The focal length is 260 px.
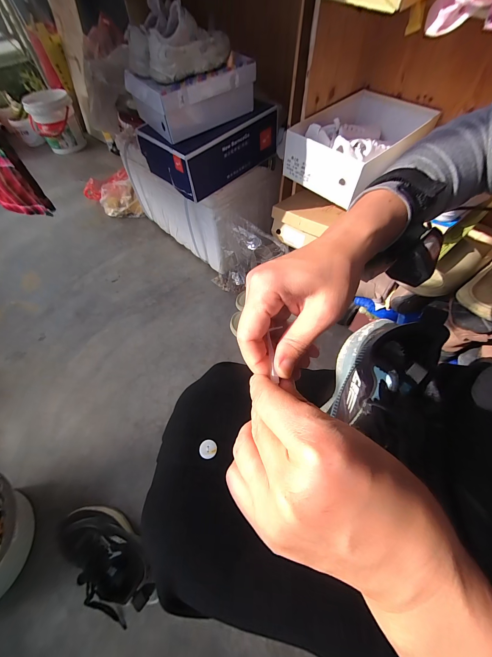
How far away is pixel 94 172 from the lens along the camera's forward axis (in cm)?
128.0

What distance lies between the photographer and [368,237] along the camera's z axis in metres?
0.192

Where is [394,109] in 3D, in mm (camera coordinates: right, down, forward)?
(363, -543, 632)

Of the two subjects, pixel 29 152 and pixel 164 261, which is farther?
pixel 29 152

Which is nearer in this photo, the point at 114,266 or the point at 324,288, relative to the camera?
the point at 324,288

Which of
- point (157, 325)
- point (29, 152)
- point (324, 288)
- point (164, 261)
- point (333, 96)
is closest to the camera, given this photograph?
point (324, 288)

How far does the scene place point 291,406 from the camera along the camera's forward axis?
13.4 cm

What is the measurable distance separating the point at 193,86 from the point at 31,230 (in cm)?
107.9

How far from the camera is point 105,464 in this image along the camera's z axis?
66.1cm

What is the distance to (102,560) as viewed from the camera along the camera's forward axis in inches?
19.98

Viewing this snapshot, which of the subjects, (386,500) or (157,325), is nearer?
(386,500)

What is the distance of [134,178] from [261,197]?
523 millimetres

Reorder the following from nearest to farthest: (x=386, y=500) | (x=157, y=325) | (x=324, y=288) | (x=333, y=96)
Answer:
(x=386, y=500) → (x=324, y=288) → (x=333, y=96) → (x=157, y=325)

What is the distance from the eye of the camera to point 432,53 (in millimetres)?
550

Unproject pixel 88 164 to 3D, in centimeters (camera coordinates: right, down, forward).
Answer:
(-87.0, -90.3, 133.4)

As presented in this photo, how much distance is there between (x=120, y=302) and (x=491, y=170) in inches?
38.59

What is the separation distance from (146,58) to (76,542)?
39.90 inches

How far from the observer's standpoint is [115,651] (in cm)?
50.0

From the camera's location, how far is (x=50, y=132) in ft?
4.290

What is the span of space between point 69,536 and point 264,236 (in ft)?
2.778

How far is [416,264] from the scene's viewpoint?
230 millimetres

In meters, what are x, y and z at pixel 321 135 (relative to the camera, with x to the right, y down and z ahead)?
(0.166, -0.433, 0.565)

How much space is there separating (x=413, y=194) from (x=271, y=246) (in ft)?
1.865
